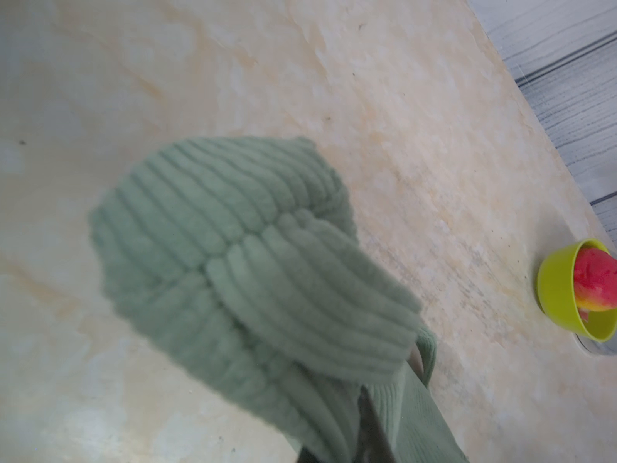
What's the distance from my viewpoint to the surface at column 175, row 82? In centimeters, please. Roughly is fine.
About 20 centimeters.
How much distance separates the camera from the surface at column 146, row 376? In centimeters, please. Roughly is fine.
About 17 centimeters.
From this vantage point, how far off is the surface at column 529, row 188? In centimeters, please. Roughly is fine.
About 33 centimeters.
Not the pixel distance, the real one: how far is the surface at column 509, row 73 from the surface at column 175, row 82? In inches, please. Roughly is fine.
About 16 inches.
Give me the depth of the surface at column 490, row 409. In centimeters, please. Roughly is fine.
About 25 centimeters.
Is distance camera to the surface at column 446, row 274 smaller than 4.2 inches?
No.
